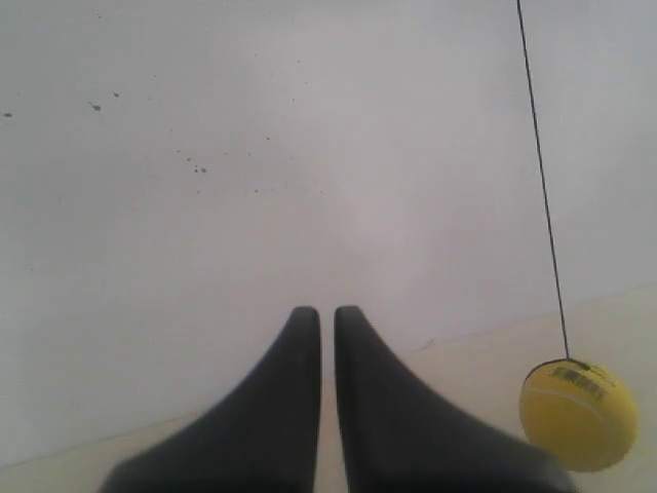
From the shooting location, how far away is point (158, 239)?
614 mm

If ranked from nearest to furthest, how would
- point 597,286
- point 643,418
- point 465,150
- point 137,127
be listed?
1. point 643,418
2. point 137,127
3. point 465,150
4. point 597,286

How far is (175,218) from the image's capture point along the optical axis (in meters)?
0.617

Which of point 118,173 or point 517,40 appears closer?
point 118,173

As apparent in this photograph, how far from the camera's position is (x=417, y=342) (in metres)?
0.739

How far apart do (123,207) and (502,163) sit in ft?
1.693

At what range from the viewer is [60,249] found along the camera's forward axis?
587mm

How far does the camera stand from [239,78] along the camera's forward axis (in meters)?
0.626

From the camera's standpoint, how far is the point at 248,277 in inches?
25.60

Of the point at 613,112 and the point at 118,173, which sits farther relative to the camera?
the point at 613,112

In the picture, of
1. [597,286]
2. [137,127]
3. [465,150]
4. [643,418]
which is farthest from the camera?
[597,286]

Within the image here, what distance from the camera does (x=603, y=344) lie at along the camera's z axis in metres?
0.699

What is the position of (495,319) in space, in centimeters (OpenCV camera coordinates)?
(25.6, 14.6, 76.9)

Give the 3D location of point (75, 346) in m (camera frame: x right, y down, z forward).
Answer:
(-0.296, 0.145, 0.601)

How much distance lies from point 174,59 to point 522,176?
0.504 meters

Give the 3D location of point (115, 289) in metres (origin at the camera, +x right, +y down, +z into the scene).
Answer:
(-0.251, 0.078, 0.606)

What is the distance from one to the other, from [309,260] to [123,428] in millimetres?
308

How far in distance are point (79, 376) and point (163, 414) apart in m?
0.112

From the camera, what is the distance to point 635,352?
665mm

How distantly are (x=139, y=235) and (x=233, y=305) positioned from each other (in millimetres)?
145

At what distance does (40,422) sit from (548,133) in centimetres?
77.4

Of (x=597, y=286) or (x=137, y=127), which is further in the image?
(x=597, y=286)

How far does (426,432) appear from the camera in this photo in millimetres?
63
